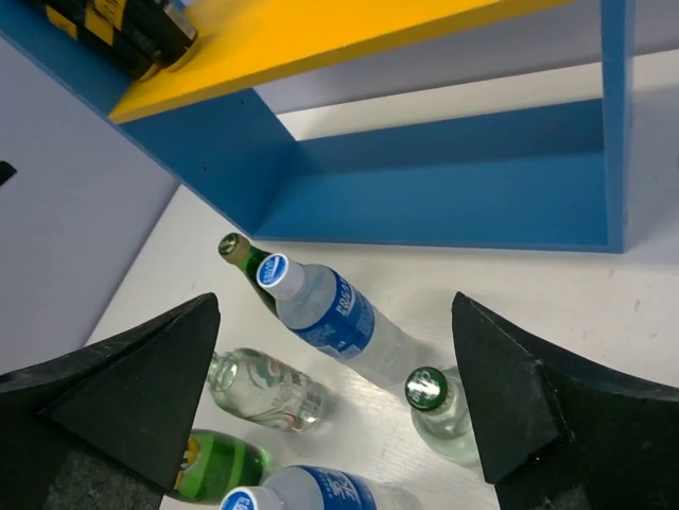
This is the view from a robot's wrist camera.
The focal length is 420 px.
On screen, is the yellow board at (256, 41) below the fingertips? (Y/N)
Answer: N.
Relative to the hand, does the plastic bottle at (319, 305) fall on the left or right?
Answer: left
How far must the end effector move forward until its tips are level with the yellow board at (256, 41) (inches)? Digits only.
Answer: 11.7
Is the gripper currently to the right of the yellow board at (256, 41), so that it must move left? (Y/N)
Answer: Y.
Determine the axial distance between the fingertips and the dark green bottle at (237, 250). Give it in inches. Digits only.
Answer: 6.4
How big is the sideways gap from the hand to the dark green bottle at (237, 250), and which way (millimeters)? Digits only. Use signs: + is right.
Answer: -97
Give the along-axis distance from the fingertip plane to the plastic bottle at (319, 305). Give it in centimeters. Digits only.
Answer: 9.2
